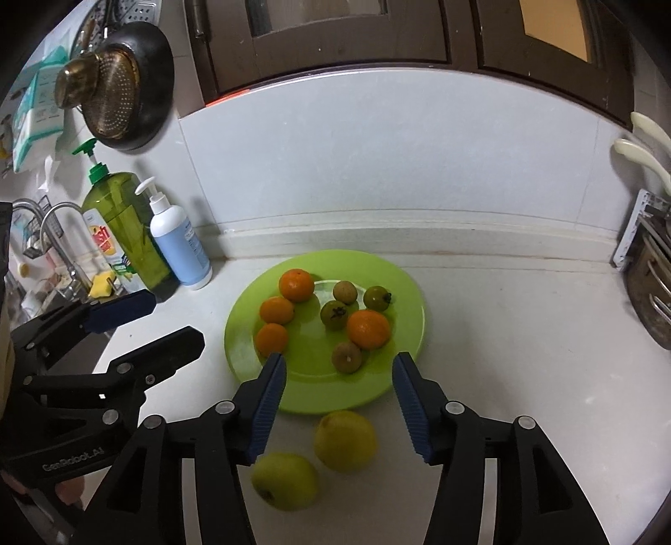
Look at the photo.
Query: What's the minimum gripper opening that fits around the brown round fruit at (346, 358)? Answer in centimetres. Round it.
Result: 3cm
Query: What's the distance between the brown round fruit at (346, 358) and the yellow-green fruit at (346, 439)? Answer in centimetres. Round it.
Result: 8cm
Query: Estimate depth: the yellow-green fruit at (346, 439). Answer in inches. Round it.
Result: 6in
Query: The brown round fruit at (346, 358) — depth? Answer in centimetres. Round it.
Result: 23cm
